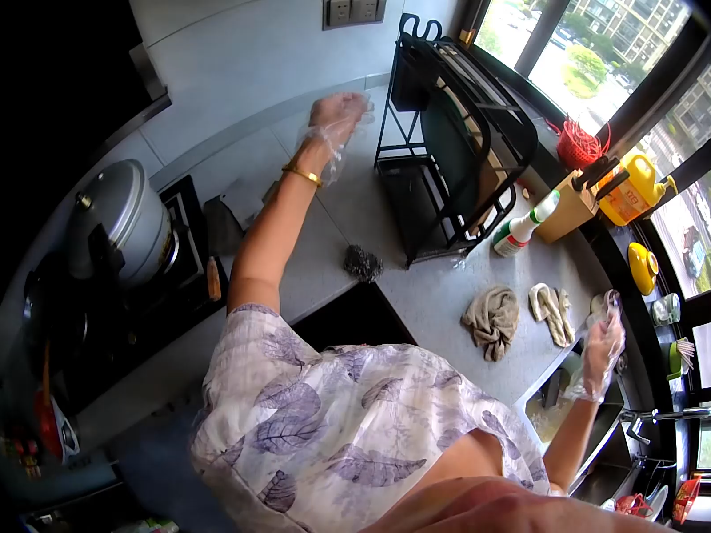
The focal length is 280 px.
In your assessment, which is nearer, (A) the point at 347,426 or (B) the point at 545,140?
(A) the point at 347,426

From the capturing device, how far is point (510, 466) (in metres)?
0.182

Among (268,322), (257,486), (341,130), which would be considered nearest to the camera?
(257,486)

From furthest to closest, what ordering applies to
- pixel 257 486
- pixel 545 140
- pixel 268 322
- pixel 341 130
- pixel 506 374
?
pixel 545 140 > pixel 506 374 > pixel 341 130 > pixel 268 322 > pixel 257 486

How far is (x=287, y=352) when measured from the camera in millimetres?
246

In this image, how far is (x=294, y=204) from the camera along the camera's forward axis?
339mm

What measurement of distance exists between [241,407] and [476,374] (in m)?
0.544

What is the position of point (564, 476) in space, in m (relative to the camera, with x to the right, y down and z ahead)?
(0.330, 0.330, 0.240)

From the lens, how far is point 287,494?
0.113 metres

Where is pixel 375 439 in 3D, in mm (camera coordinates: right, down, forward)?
(12, 119, 163)

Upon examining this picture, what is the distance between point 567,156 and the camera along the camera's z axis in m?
0.552

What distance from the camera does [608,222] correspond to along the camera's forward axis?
0.519 meters

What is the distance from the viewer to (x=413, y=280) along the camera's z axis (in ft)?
1.975

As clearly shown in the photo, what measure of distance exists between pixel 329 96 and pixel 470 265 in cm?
48.8

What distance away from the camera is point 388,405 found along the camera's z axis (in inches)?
7.63

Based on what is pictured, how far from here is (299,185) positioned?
13.06 inches

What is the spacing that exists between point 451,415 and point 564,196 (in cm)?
56.2

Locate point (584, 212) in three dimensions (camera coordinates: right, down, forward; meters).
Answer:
(0.519, -0.136, 0.460)

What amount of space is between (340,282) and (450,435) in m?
0.436

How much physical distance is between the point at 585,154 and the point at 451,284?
0.542 meters

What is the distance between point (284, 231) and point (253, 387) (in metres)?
0.215

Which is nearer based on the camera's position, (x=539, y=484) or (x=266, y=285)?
(x=539, y=484)
